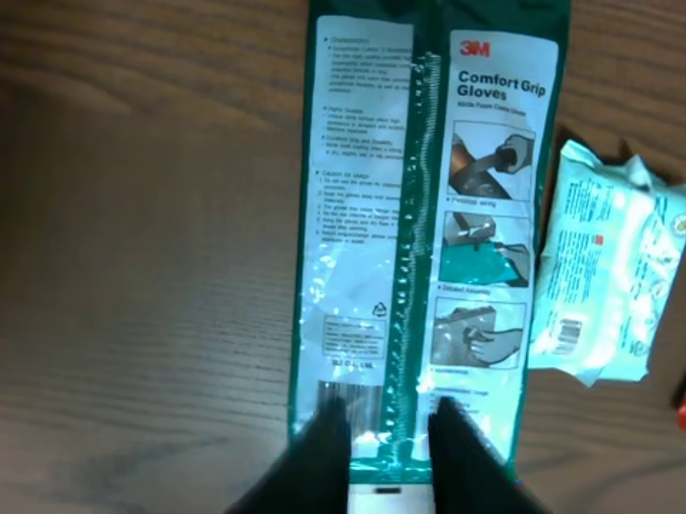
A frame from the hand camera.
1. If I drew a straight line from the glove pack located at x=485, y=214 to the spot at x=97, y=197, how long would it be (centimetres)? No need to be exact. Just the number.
21
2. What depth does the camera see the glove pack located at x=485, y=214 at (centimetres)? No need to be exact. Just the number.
24
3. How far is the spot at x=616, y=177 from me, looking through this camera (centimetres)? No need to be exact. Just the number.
24
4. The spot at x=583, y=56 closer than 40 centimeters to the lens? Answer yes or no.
Yes.
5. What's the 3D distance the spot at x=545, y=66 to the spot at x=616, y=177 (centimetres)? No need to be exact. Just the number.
7
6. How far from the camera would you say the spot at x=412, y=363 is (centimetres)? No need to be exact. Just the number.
26
